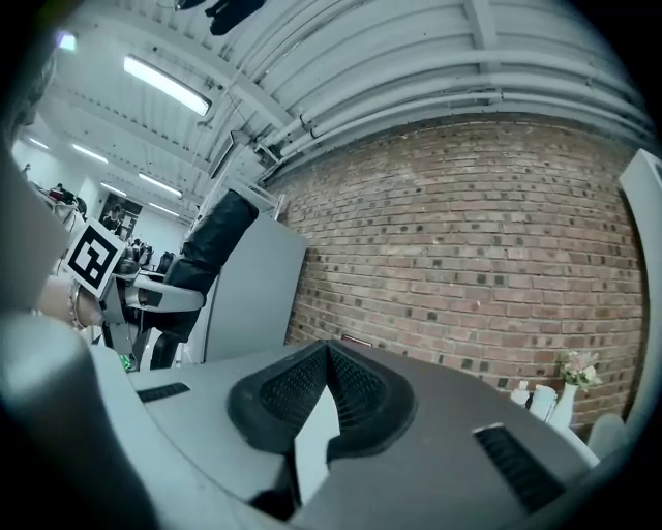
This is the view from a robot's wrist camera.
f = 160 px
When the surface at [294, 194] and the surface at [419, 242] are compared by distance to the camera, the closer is the surface at [419, 242].
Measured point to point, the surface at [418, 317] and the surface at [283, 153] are 75.4 in apart.
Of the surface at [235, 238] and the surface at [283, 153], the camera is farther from the surface at [283, 153].
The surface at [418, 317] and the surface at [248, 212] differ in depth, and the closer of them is the surface at [248, 212].
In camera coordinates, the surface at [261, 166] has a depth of 71.5 in.
